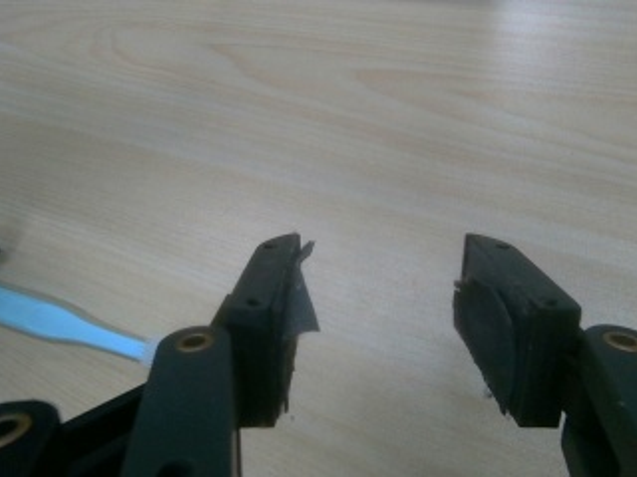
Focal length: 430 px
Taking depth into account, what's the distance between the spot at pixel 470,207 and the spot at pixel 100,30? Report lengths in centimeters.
Around 24.4 centimeters

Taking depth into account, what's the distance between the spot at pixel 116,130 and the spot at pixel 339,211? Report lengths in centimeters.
Around 12.9 centimeters

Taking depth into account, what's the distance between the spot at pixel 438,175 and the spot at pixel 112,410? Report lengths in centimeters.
Around 13.7 centimeters

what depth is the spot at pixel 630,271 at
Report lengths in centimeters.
Around 13.3 centimeters

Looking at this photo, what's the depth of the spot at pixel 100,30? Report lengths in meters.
Around 0.266 meters

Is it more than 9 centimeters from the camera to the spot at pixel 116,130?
Yes

